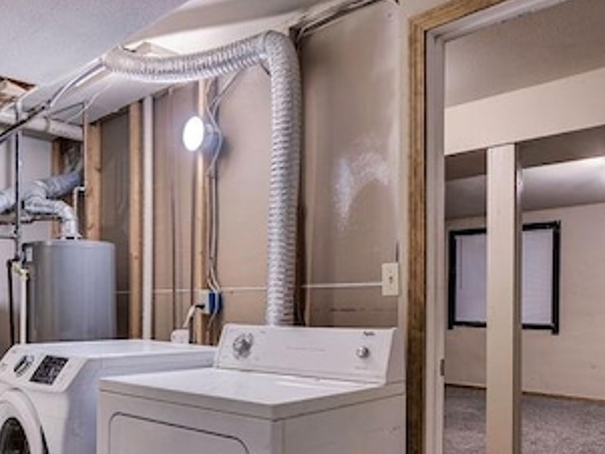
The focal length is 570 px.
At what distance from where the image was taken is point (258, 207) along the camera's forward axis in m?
2.64

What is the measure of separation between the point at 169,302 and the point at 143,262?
11.7 inches

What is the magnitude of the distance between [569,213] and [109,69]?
19.4 feet

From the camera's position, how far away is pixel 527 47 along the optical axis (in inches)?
114

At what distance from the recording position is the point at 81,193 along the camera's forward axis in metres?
3.55

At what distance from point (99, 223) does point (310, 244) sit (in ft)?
5.43

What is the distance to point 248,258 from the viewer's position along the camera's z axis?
2.66 metres

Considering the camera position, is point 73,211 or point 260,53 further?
point 73,211

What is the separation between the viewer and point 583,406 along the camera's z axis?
6.42m

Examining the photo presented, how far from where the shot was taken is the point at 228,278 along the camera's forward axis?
273 centimetres

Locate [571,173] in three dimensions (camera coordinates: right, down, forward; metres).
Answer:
(2.31, -0.43, 5.42)

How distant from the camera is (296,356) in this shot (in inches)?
79.1

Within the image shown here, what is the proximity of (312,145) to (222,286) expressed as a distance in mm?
809

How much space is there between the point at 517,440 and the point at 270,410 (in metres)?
2.46

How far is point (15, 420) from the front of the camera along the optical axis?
203 cm

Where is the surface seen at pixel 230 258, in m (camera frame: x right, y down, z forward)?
(-0.36, 0.16, 2.73)

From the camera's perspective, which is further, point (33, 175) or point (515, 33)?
point (33, 175)

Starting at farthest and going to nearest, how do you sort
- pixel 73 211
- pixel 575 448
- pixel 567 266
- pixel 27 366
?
pixel 567 266, pixel 575 448, pixel 73 211, pixel 27 366

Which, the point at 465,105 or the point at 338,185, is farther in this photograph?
the point at 465,105

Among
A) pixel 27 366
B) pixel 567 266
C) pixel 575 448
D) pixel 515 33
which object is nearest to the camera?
pixel 27 366

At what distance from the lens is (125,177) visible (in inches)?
133

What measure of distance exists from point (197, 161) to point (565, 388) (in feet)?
19.1

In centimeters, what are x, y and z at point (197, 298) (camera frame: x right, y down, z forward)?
(-53, 36, 280)
